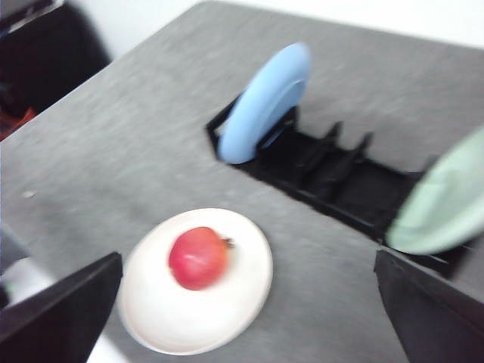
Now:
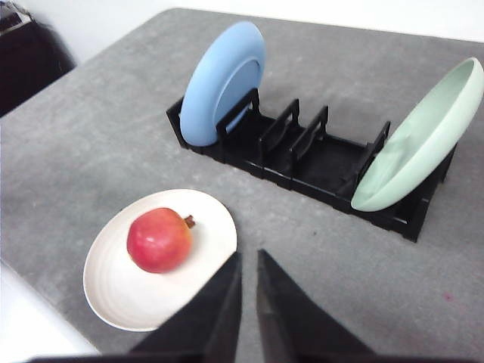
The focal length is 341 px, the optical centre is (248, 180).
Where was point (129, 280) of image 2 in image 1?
[164, 297]
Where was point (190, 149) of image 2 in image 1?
[225, 163]
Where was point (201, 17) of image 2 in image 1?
[238, 12]
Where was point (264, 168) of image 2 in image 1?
[300, 191]
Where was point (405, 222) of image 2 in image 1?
[445, 262]
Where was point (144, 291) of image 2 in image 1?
[179, 311]
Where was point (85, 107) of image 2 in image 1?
[121, 107]
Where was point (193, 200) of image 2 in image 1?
[228, 220]
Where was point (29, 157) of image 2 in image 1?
[68, 158]
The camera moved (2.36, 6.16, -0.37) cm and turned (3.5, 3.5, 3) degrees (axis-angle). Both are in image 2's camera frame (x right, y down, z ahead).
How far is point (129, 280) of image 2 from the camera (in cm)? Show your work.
In image 1: (164, 297)
Lens distortion: small
With the camera's turn undone = (164, 297) rotated by (-3.5, -3.5, -3) degrees = (146, 328)
Parallax in y = 328 - 280 = 48 px
Pixels from centre = 328 - 180 = 148 px
Depth = (focal length * move down - pixels from centre * move ahead) / parallax = (341 * 6.16 - 148 * (-0.37)) / 48 = (2100.56 - (-54.76)) / 48 = 2155.32 / 48 = 44.9 cm
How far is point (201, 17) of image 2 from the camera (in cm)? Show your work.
In image 1: (238, 12)
Lens distortion: small
With the camera's turn undone = (238, 12) rotated by (-3.5, -3.5, -3) degrees = (210, 38)
Parallax in y = 38 - 17 = 21 px
Pixels from centre = 38 - 180 = -142 px
Depth = (focal length * move down - pixels from centre * move ahead) / parallax = (341 * 6.16 - (-142) * (-0.37)) / 21 = (2100.56 - 52.54) / 21 = 2048.02 / 21 = 97.5 cm
